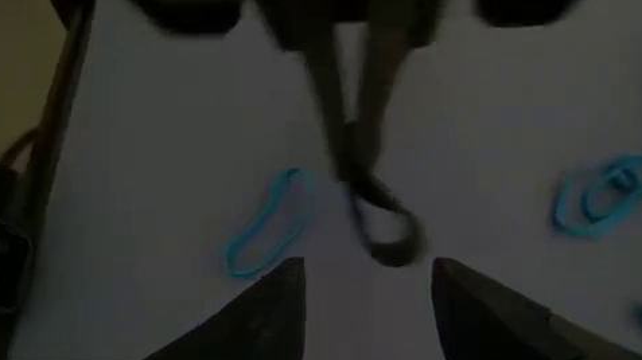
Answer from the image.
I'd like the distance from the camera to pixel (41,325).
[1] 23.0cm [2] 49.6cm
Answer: 1
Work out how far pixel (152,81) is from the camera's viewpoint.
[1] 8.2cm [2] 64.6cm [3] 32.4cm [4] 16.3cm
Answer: 3
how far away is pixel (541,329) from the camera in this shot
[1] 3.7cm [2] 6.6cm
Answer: 2
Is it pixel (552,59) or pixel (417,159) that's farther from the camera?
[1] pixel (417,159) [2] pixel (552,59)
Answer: 2
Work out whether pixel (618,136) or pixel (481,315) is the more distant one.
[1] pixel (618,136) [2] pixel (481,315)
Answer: 1
